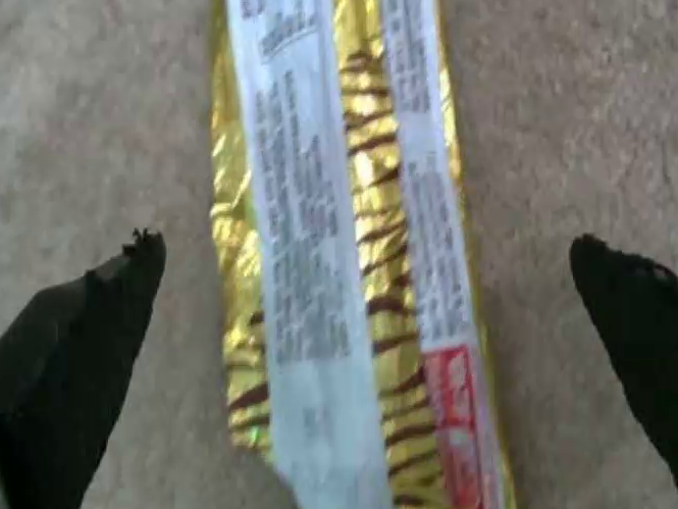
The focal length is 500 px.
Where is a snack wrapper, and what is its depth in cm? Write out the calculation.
Pixel: (357, 360)
Edge pixels: (218, 249), (464, 214)
Apparent size = √((464 − 218)² + (249 − 214)²) = 248 px
True size ≈ 6.6 cm
Distance = focal length × true size ÷ apparent size = 500 × 6.6 ÷ 248 = 13.3 cm
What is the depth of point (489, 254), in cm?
13.2
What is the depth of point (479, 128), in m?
0.136
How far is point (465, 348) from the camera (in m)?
0.124
